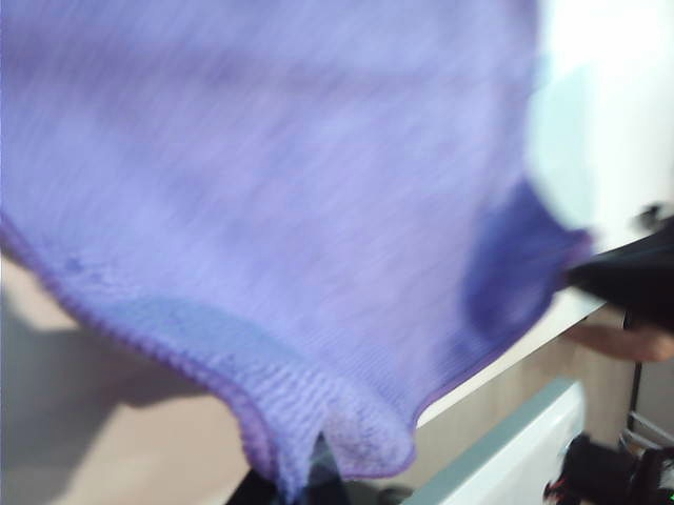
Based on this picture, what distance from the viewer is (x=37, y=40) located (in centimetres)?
10.7

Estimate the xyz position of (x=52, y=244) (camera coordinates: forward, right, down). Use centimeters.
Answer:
(11.7, -7.2, -0.2)

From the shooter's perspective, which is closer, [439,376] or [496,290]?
[439,376]

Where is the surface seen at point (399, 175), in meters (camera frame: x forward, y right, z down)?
(0.212, 0.024, -0.035)

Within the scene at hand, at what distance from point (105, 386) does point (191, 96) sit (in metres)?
0.086

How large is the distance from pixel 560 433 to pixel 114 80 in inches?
19.59

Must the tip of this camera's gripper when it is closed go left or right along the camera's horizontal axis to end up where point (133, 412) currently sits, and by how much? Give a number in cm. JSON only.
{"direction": "left", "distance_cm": 5.5}

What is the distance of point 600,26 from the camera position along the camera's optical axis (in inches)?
14.35

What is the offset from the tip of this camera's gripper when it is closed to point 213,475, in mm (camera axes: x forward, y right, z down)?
(74, -37, 40)

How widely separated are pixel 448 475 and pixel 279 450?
0.314 m

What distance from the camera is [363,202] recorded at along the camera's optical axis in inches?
7.73

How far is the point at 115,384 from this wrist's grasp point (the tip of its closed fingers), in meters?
0.072

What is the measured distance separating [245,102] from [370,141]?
62mm

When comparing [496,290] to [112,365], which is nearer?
[112,365]

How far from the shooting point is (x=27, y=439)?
12.4 cm

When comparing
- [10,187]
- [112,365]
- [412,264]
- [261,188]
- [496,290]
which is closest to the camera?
[10,187]

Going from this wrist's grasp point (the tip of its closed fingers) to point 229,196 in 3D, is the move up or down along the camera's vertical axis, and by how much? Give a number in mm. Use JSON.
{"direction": "up", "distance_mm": 56}

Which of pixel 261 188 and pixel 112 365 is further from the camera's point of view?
pixel 261 188

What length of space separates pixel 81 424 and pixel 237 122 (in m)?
0.098

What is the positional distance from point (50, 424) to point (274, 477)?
0.082m

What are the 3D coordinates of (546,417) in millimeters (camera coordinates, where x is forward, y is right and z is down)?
(456, 190, 155)

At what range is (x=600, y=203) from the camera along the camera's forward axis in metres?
0.442

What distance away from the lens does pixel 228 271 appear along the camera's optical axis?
5.87 inches

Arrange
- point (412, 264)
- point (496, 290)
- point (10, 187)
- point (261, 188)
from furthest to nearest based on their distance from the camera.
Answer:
1. point (496, 290)
2. point (412, 264)
3. point (261, 188)
4. point (10, 187)

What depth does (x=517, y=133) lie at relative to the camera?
284mm

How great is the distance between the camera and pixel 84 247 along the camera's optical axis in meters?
0.121

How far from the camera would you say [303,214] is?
0.173 metres
